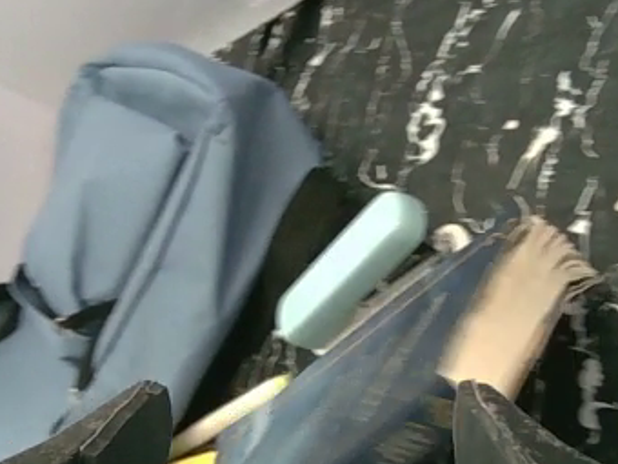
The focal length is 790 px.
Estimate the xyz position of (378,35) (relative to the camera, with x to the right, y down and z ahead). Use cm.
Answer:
(4.8, -13.1, 54.3)

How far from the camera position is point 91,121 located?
0.639 m

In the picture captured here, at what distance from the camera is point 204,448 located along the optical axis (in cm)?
46.9

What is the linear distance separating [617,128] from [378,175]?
153 mm

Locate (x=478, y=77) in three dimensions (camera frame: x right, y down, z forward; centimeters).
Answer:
(9.5, -8.5, 44.2)

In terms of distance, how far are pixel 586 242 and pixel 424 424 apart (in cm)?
17.0

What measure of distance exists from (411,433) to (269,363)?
10.78 inches

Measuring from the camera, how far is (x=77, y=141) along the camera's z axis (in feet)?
2.105

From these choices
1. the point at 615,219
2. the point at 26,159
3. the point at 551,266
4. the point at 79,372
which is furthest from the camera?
the point at 26,159

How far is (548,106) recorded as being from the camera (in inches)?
15.37

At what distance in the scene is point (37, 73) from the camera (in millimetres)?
915

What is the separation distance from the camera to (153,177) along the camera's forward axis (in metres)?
0.494

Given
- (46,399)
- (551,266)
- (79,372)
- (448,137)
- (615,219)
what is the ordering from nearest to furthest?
(551,266) < (615,219) < (448,137) < (79,372) < (46,399)

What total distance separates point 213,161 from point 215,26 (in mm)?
323

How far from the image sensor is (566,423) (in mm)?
302

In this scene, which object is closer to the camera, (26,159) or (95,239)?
(95,239)

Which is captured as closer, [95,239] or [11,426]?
[95,239]

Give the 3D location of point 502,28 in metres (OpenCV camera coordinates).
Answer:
(0.108, -0.112, 0.446)

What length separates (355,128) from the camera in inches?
20.13

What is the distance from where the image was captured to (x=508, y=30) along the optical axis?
44.1 cm

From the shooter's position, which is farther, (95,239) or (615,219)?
(95,239)

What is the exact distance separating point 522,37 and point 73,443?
37.9cm

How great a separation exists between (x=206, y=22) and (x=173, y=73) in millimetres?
244
